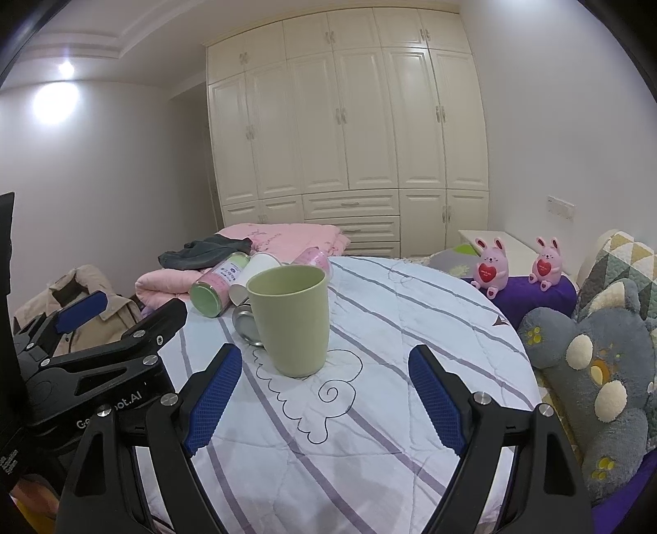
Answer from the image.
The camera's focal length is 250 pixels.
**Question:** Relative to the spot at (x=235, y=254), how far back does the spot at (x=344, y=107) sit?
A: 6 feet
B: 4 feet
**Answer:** B

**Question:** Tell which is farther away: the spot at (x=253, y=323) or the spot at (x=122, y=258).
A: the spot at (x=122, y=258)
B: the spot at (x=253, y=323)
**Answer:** A

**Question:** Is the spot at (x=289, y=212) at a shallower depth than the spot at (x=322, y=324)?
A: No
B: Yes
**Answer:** A

